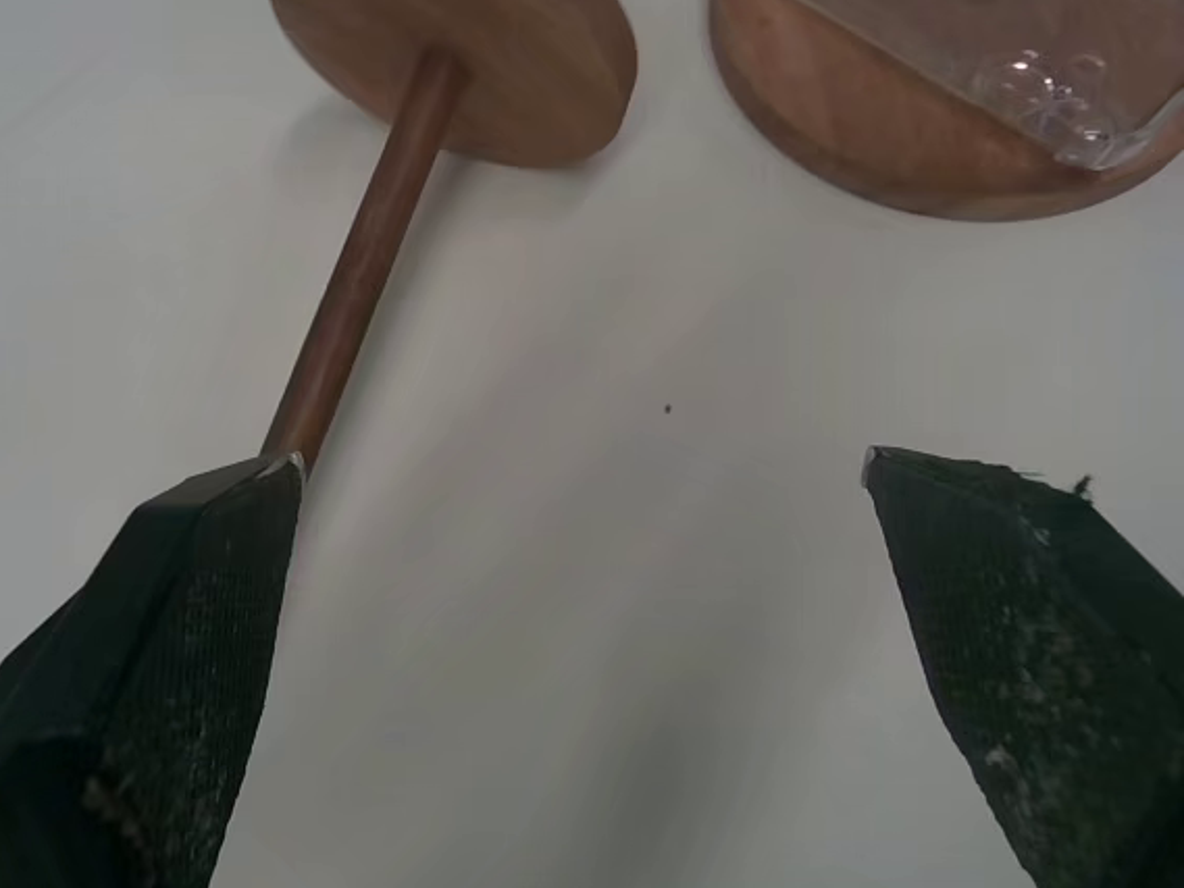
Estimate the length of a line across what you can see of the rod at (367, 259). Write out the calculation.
True size ≈ 1.2 cm
Opposite edges: (342, 249), (393, 269)
Size in the image = √((393 - 342)² + (269 - 249)²) = 55 px
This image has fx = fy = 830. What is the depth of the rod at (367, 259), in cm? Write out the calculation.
Distance from the camera = focal length × true size / size in the image = 830 × 1.2 / 55 = 18.1 cm
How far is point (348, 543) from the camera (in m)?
0.200
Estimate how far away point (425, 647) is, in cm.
18.7
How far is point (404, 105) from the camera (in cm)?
18.7
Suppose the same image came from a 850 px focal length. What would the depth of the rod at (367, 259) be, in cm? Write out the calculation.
Distance from the camera = focal length × true size / size in the image = 850 × 1.2 / 55 = 18.5 cm
